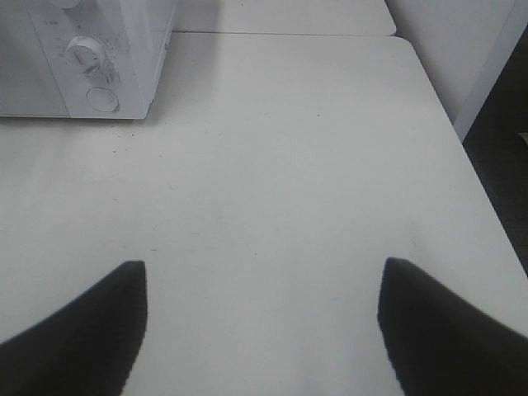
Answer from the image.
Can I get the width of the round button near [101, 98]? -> Best guess: 3.4 cm.
